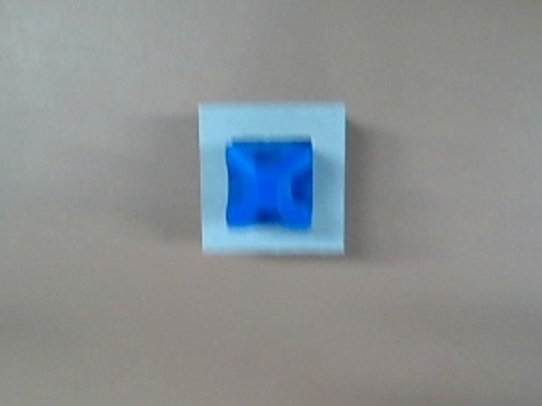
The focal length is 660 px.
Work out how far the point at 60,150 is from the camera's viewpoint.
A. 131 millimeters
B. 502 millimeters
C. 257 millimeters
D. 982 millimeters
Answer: B.
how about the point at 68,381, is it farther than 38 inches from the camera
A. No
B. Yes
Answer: A.
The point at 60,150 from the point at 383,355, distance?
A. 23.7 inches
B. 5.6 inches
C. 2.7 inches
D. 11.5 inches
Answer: D.
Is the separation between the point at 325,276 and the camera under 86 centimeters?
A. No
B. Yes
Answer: B.
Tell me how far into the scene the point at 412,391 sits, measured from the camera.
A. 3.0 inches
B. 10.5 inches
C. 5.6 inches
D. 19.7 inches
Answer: D.
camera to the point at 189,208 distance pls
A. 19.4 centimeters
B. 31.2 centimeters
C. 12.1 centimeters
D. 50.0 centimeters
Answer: D.
